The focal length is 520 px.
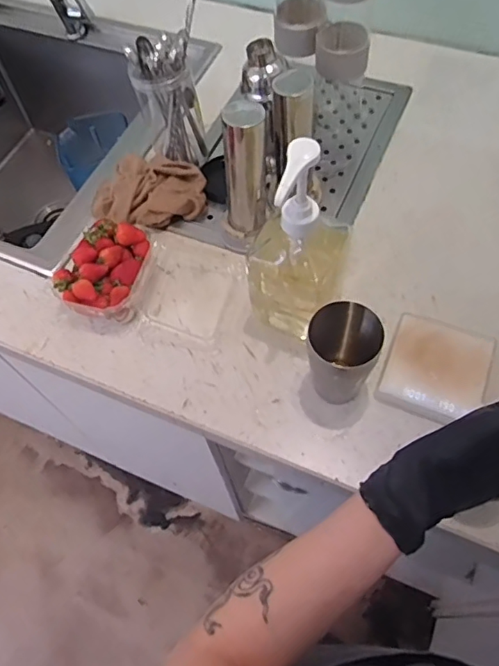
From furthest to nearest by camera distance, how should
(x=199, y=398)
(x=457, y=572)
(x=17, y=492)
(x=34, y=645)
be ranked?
1. (x=17, y=492)
2. (x=34, y=645)
3. (x=457, y=572)
4. (x=199, y=398)

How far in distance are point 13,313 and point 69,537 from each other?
789 millimetres

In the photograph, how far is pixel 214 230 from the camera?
790mm

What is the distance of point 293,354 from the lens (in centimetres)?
68.5

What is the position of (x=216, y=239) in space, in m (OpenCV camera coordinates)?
(-0.049, -0.140, 0.783)

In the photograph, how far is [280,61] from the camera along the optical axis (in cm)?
73.3

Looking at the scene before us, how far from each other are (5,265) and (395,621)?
3.634 feet

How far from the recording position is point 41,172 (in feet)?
4.192

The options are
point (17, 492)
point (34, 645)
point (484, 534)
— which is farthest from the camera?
point (17, 492)

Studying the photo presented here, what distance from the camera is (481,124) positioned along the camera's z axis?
0.830m

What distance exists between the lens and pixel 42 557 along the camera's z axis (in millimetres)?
1288

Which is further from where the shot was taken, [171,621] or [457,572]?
[171,621]

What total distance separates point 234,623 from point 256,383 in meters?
0.349

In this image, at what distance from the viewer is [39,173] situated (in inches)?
50.32

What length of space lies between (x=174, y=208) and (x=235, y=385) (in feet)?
0.952

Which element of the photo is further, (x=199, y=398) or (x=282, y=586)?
(x=199, y=398)

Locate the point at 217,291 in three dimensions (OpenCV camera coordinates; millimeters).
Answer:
(-45, -57, 728)

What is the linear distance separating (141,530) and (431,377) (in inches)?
37.08

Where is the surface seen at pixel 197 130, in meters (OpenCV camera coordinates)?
(-0.080, -0.312, 0.809)

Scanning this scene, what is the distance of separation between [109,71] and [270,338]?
0.730m

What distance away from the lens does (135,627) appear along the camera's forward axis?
1.209 m

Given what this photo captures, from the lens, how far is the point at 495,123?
0.827 meters
